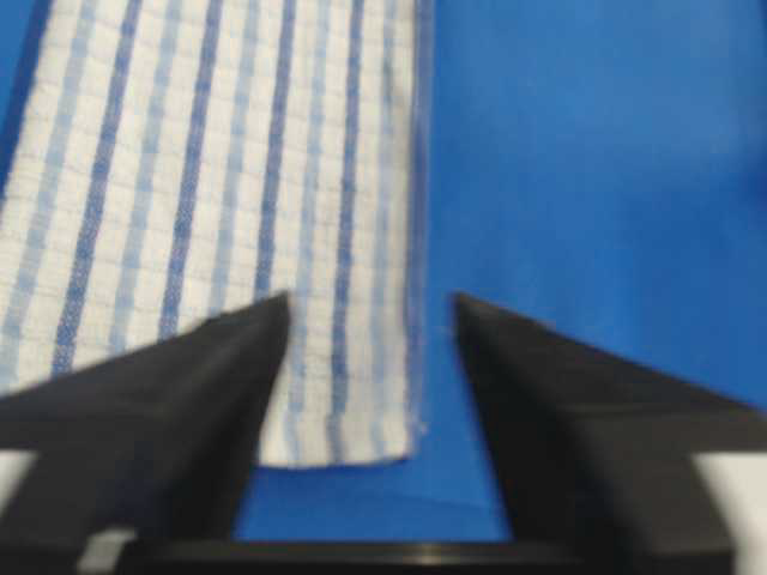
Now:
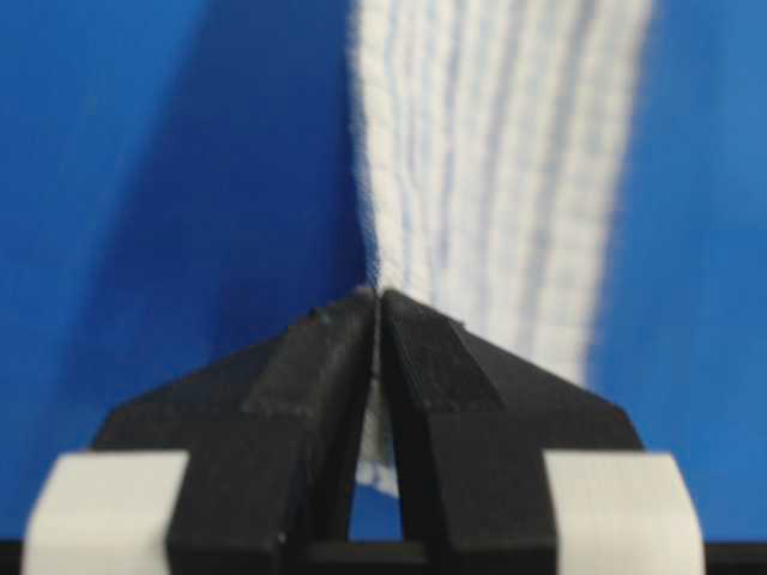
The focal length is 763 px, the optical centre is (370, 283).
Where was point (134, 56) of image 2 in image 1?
out of view
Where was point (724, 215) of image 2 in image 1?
[468, 164]
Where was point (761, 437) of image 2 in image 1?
hidden
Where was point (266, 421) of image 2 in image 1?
on the gripper
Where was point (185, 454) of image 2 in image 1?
on the gripper
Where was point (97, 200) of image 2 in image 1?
out of view
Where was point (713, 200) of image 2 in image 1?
[456, 152]
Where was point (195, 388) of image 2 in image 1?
on the gripper
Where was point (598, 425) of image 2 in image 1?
on the gripper
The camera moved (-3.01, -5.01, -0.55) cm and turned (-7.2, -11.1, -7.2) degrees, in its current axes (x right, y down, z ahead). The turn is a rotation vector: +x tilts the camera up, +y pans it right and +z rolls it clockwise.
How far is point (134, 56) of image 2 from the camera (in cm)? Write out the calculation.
Match in image 1: out of view, so can't triangulate
Estimated depth ≈ 24.7 cm
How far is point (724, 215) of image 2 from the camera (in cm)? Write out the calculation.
Match in image 1: (468, 164)
Lens distortion: small
Corrected for the turn = (468, 164) rotated by (7.2, 11.1, 7.2) degrees = (651, 79)
Shift in y = 79 - 215 = -136 px
Pixels from centre = 79 - 283 = -204 px
Depth = (focal length × move down - pixels from centre × move ahead) / shift = (763 × (-5.01) - (-204) × (-0.55)) / (-136) = (-3822.63 - 112.2) / (-136) = -3934.83 / (-136) = 28.9 cm
